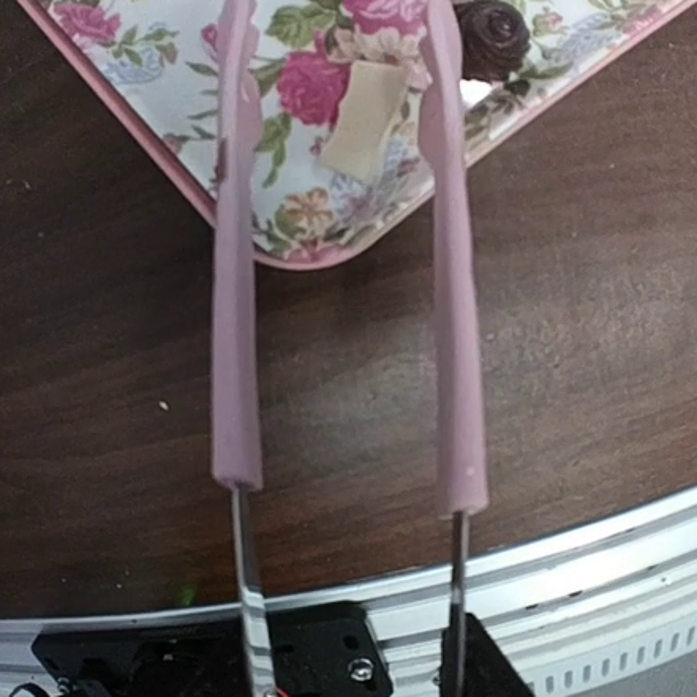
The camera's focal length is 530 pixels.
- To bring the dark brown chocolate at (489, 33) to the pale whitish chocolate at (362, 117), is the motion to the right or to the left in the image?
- Left
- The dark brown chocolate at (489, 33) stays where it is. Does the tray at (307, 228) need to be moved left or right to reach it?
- Right
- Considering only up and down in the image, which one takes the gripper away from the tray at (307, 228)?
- Down
